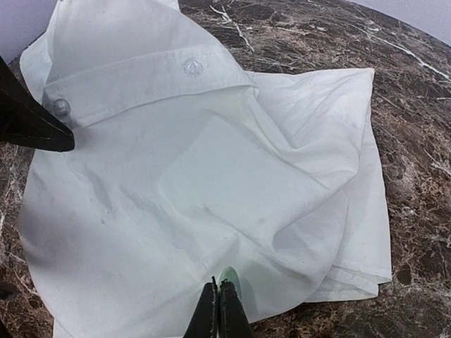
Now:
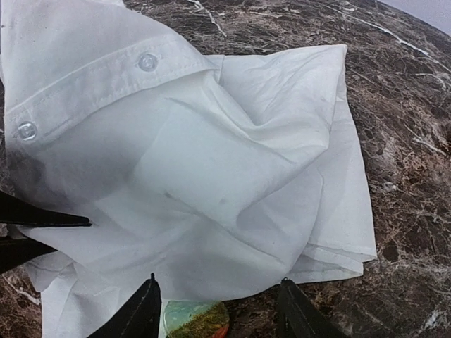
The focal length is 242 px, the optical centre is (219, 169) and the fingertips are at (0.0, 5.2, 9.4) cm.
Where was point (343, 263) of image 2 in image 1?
[359, 284]
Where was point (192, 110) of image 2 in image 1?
[231, 124]
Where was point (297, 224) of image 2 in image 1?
[324, 246]
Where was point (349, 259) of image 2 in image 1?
[366, 281]
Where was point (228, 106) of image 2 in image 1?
[266, 125]
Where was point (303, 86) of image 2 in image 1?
[336, 112]
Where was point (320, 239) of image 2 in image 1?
[341, 260]
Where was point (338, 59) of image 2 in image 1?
[368, 84]
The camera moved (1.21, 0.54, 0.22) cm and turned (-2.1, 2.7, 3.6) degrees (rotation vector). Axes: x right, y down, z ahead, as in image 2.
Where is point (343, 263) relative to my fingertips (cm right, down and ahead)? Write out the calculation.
Same point in image 1: (359, 284)
Lens distortion: too large to triangulate
Depth ≈ 13.8 cm
Right of the camera ≈ 8.3 cm
Down from the camera ≈ 6.2 cm
From the fingertips = (right, down, depth) - fingertips = (8.3, 6.2, 13.8) - (0.0, 5.2, 9.4) = (8.3, 1.0, 4.4) cm
Between the fingers? no
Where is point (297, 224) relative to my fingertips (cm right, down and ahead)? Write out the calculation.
Same point in image 1: (324, 246)
Lens distortion: too large to triangulate
Depth ≈ 13.4 cm
Right of the camera ≈ 4.6 cm
Down from the camera ≈ 3.2 cm
From the fingertips = (right, down, depth) - fingertips = (4.6, 3.2, 13.4) - (0.0, 5.2, 9.4) = (4.6, -2.0, 4.0) cm
Between the fingers? no
